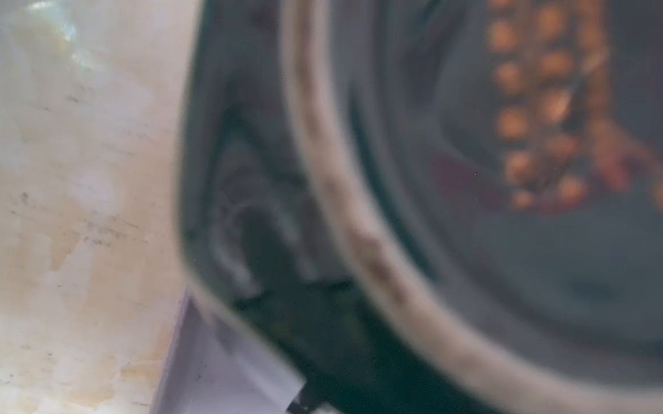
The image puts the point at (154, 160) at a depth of 13.3 centimetres.
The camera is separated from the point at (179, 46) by 14.0 centimetres.
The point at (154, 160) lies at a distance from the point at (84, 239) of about 3.3 centimetres.
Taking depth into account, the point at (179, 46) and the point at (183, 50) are 0.2 centimetres apart.
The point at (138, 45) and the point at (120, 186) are 4.6 centimetres apart.
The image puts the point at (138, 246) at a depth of 12.8 centimetres.
